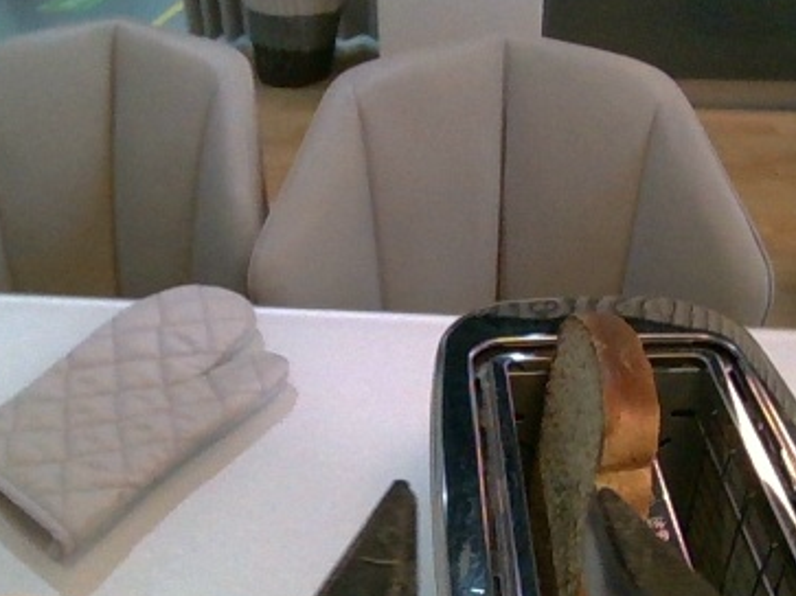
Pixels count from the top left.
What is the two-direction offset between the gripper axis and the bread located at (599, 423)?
Right by 4.9 cm, down by 10.8 cm.
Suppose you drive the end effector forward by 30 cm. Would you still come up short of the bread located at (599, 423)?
Nope.
